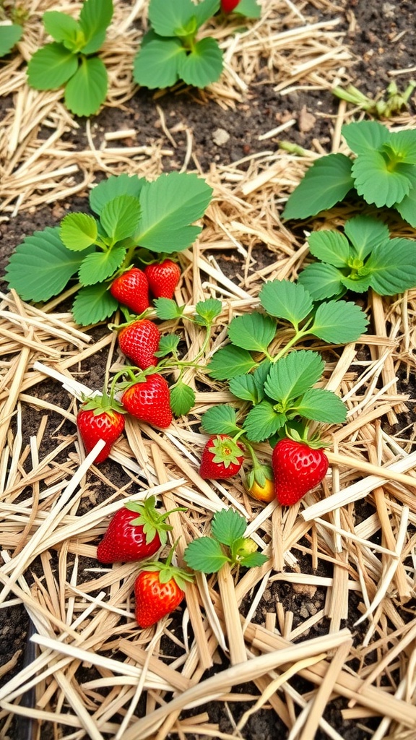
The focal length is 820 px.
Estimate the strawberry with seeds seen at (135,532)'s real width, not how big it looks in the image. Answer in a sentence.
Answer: The true width of the strawberry with seeds seen at (135,532) is 0.027 metres.
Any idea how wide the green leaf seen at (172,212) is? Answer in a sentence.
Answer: Measured across, the green leaf seen at (172,212) comes to 0.040 metres.
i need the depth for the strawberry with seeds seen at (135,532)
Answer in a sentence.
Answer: Looking through the camera, the strawberry with seeds seen at (135,532) is about 0.385 metres away.
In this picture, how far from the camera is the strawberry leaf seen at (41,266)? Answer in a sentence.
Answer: The strawberry leaf seen at (41,266) lies at roughly 0.476 metres from the camera.
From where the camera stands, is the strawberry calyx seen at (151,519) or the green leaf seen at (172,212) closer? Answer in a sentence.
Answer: In the comparison between the strawberry calyx seen at (151,519) and the green leaf seen at (172,212), the closer to the camera is the strawberry calyx.
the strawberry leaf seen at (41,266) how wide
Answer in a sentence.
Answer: The physical width of the strawberry leaf seen at (41,266) comes out to 0.039 metres.
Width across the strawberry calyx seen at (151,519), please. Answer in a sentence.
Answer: In reality, the strawberry calyx seen at (151,519) is 0.024 metres wide.
